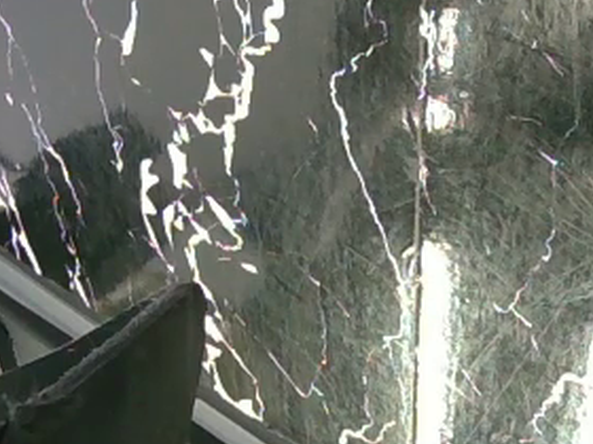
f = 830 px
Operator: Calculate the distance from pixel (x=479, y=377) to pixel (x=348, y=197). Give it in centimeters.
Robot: 5.2
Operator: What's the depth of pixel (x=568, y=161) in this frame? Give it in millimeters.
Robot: 146
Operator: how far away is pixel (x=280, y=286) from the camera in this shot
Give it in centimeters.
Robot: 23.3
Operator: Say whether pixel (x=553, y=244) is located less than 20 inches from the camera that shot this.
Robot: Yep
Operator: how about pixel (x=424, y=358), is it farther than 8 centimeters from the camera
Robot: Yep
